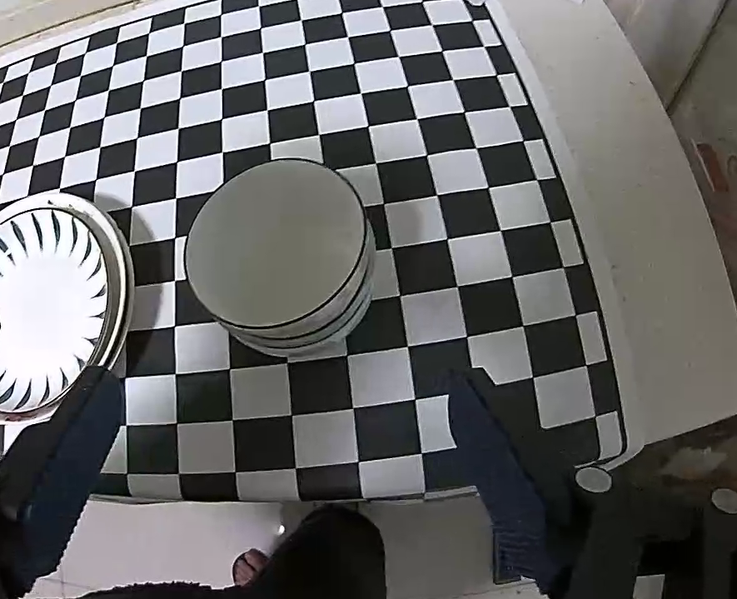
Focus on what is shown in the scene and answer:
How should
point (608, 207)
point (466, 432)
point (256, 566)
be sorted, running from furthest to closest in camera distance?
point (256, 566) > point (608, 207) > point (466, 432)

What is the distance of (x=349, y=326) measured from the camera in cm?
33.8

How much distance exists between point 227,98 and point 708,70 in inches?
21.28

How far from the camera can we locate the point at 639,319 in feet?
1.216

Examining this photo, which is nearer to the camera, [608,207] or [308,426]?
[308,426]

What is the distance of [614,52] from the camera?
451 millimetres

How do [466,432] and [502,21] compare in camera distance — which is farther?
[502,21]

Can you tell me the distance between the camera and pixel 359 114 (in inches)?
17.26

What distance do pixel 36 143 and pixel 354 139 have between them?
351 mm

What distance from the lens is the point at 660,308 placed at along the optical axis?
372 mm

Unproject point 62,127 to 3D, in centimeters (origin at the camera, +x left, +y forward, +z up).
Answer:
(32.8, 45.9, 18.2)

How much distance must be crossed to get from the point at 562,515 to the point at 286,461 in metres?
0.302

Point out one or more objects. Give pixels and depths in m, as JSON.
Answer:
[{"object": "checkered counter", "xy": [286, 72], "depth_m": 0.459}]

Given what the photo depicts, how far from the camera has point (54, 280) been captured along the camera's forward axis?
380mm

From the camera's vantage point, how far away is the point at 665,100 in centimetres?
53.8

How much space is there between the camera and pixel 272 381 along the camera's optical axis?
371 mm

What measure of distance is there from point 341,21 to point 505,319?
34.2 cm

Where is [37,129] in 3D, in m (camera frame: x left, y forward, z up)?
(0.364, 0.460, 0.184)
